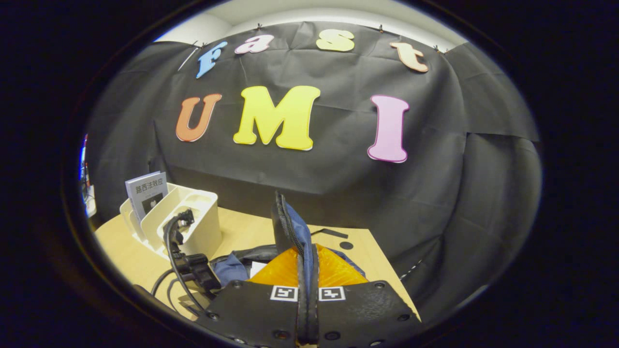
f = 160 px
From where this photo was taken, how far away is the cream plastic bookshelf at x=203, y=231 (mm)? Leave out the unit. 332
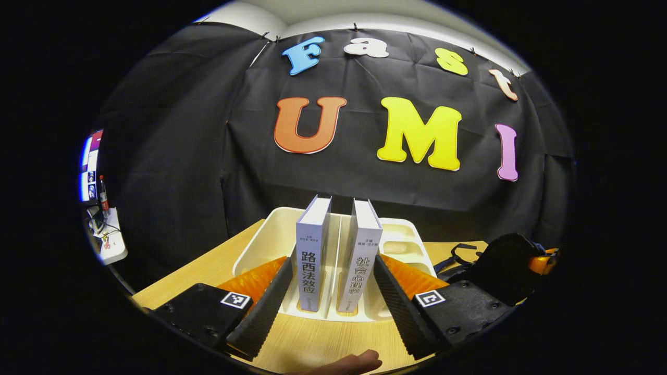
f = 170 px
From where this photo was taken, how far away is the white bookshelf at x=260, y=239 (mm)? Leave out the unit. 296
